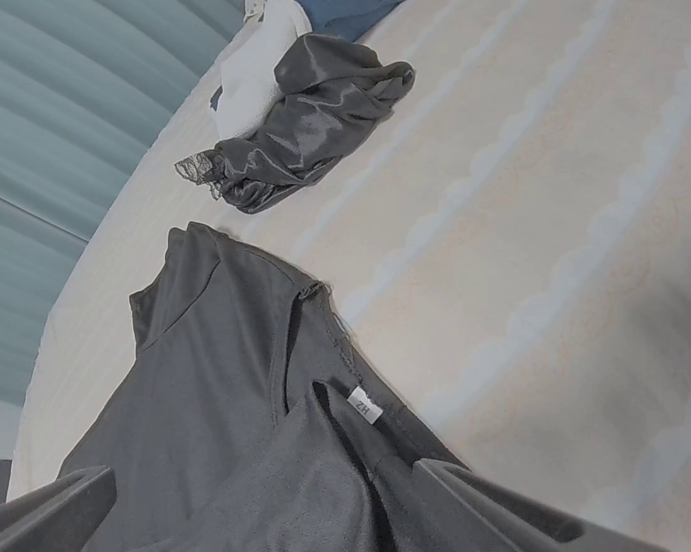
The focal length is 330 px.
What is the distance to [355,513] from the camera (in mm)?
131

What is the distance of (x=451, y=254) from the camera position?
0.583 ft

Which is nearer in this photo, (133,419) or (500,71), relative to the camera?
(500,71)

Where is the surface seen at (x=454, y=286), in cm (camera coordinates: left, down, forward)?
(-5.5, 0.5, 16.9)

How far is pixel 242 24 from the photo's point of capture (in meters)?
1.239

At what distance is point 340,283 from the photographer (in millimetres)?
212

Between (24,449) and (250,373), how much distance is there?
3.231 feet

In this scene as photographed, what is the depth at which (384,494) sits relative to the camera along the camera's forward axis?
130mm

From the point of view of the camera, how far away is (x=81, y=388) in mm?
418

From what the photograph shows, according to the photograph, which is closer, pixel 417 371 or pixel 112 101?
pixel 417 371

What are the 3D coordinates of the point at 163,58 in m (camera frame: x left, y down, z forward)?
(0.716, -0.966, 1.127)

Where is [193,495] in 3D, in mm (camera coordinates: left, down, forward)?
(101, 158, 185)

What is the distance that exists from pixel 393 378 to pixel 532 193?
11.8 cm

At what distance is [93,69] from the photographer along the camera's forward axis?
3.222 feet

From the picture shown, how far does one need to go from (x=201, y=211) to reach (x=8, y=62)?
1428 millimetres

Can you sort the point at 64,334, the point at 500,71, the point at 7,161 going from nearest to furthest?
1. the point at 500,71
2. the point at 64,334
3. the point at 7,161

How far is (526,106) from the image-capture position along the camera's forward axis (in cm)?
18.9

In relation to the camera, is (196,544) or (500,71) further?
(500,71)

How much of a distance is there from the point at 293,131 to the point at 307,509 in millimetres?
272

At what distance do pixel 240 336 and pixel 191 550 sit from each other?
0.160 m

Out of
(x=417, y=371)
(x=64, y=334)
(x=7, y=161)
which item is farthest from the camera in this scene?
(x=7, y=161)

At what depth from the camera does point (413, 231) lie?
0.651 feet

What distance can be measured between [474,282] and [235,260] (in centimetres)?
19.2
